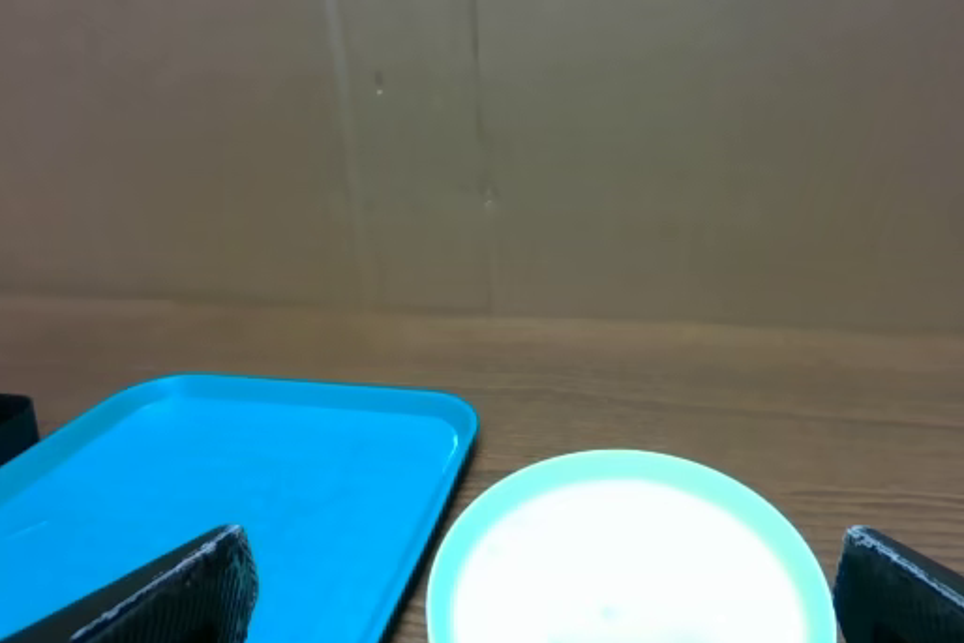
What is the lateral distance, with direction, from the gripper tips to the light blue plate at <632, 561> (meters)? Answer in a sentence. Measured sideways from the fingers, the position of the light blue plate at <632, 561> is 0.047 m right.
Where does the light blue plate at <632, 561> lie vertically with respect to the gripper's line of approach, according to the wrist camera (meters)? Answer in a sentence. The gripper's vertical error to the light blue plate at <632, 561>, expressed in its own frame, is 0.174 m down.
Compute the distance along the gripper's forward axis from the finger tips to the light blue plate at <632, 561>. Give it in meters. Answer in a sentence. The along-axis distance from the fingertips to the light blue plate at <632, 561> works out to 0.174 m.
